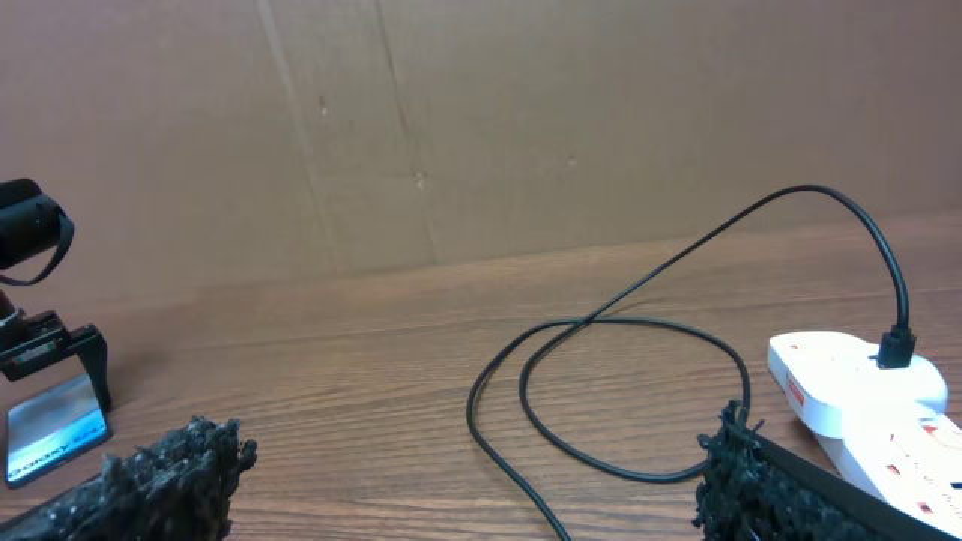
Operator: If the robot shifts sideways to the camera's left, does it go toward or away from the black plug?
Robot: away from
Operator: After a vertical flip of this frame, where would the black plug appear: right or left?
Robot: right
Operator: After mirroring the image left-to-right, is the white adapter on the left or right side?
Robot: left
